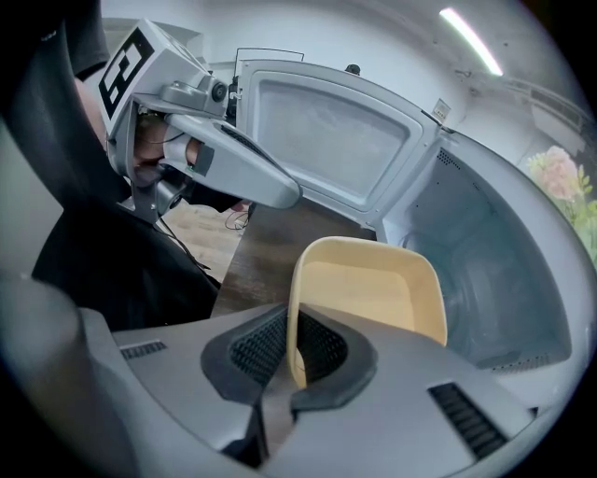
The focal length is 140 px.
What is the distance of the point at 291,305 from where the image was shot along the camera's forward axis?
0.318 feet

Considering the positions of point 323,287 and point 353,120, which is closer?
point 323,287

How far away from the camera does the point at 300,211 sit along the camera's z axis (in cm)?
29.7

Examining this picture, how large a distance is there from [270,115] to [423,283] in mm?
362

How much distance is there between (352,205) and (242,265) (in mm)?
242

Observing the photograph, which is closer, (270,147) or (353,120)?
(353,120)

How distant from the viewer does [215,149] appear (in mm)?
66

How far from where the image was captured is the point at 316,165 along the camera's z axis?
0.26 metres

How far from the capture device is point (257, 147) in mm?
112

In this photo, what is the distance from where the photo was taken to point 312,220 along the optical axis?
289 millimetres

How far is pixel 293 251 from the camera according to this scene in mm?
238

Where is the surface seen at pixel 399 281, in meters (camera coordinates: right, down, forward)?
(0.126, 0.056, 0.148)

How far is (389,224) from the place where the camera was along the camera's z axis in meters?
0.27

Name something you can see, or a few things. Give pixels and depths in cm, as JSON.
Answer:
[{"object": "microwave door", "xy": [331, 135], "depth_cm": 21.2}, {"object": "pale yellow rectangular container", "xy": [368, 294], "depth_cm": 13.9}]

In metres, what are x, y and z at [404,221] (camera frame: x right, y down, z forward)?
(0.233, -0.032, 0.266)

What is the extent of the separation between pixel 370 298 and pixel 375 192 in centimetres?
19.9

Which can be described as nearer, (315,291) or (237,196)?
(237,196)

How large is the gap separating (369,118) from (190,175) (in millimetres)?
250
